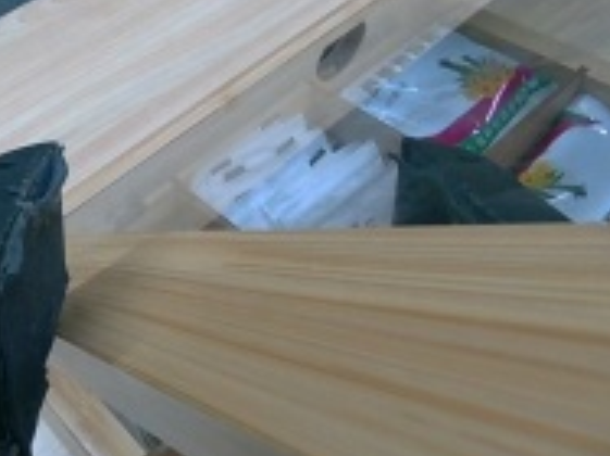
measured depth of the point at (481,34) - 29.5 cm.
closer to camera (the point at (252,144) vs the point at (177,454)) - The point at (177,454).
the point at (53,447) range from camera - 25.5 cm.
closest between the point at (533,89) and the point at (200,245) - The point at (200,245).
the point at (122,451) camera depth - 18.3 cm.
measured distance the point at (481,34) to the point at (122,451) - 21.2 cm.
